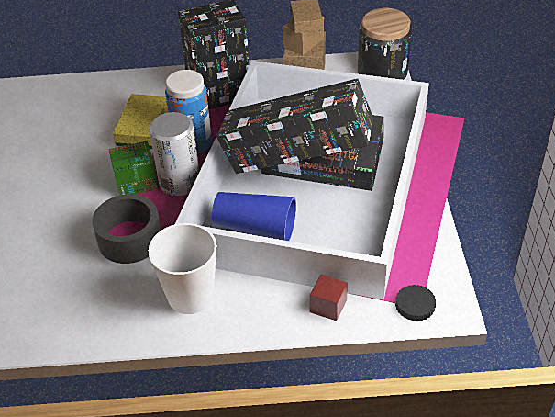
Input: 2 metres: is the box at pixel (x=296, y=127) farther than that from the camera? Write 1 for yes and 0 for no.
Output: 0
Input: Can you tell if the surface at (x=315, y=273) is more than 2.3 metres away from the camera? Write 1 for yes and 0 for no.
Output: 0
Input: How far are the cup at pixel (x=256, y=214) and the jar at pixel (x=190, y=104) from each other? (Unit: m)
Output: 0.23 metres
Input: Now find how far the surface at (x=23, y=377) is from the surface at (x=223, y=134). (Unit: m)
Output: 0.44 metres
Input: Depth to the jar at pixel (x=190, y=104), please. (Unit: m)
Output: 1.33 metres
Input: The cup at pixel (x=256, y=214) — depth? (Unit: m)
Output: 1.23 metres
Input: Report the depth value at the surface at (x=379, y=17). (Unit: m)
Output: 1.48 metres
